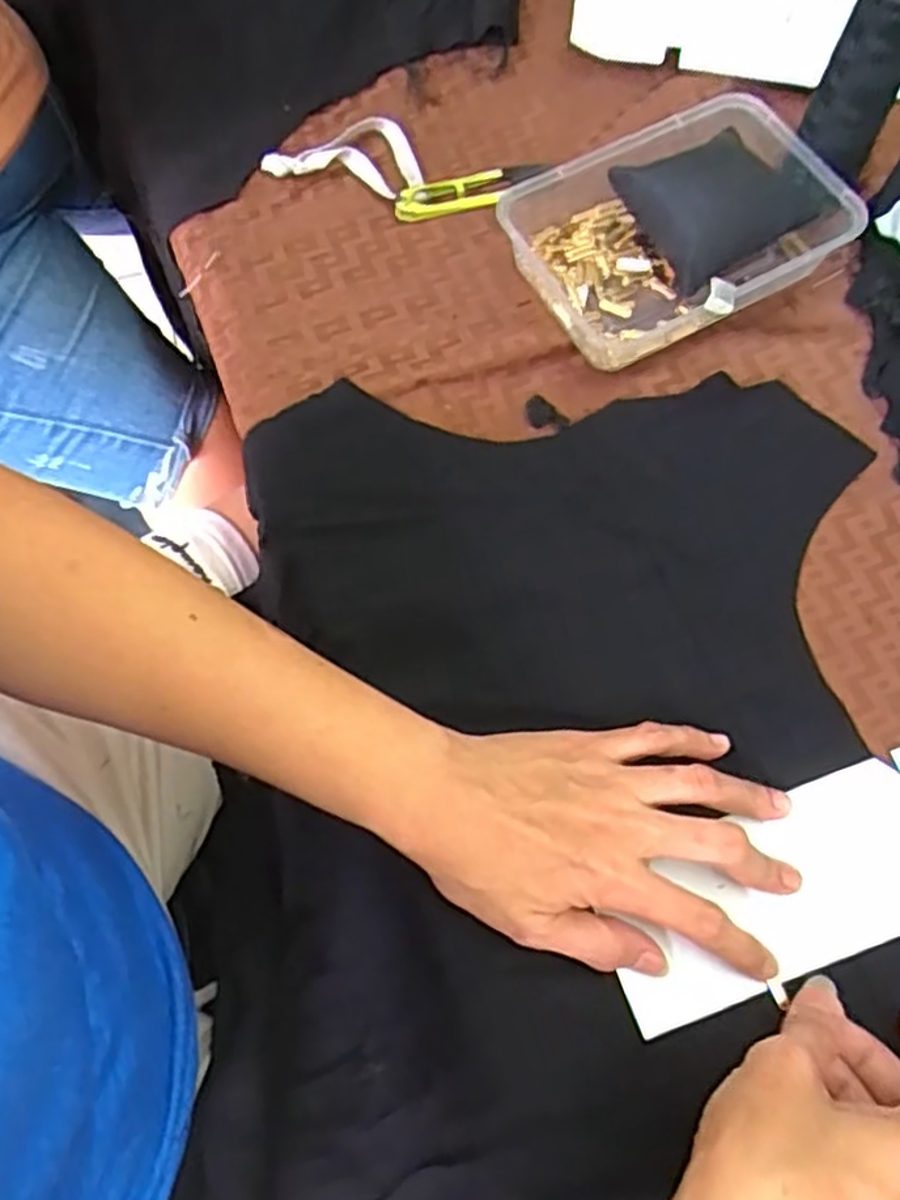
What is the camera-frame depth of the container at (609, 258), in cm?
45.1
